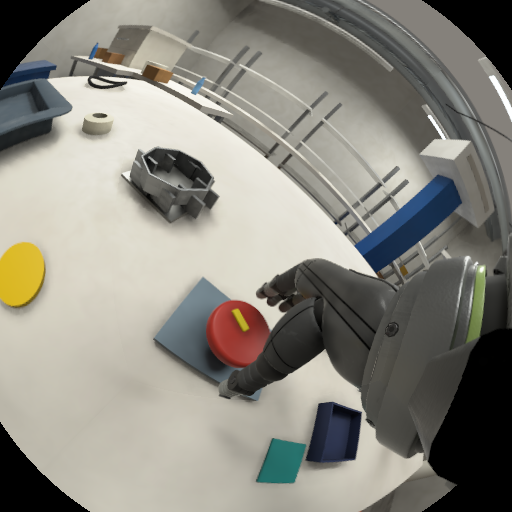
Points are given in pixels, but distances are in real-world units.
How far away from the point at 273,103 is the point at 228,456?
15.742 ft

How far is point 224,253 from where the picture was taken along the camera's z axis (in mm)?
257

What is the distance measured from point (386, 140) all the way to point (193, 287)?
4.744 meters

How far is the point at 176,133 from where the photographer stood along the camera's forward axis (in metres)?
0.397

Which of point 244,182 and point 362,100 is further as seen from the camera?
point 362,100

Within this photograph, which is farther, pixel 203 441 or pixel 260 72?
pixel 260 72

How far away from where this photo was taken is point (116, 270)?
14.5 cm

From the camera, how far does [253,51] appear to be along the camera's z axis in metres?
2.416

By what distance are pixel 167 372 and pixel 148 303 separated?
67mm

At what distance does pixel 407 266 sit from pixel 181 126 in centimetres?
596.9

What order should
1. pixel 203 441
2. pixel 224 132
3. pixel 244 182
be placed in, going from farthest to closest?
pixel 224 132, pixel 244 182, pixel 203 441

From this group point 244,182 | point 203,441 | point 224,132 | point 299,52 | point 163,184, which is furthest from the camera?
point 299,52

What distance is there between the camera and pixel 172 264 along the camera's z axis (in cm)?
19.4

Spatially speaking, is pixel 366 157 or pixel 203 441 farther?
pixel 366 157

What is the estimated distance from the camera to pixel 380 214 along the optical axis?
12.283 feet

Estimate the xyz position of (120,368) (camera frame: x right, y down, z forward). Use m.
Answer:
(-0.110, 0.091, 0.101)

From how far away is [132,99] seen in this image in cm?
38.2

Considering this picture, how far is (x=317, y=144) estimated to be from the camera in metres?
3.434

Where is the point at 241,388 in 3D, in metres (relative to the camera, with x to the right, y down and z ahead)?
(-0.008, 0.077, 0.087)

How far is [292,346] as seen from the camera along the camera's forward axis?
7.0cm

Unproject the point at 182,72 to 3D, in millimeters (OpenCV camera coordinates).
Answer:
(-1957, -4886, 2845)

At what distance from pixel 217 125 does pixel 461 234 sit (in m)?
6.390

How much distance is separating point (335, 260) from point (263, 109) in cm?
438.9
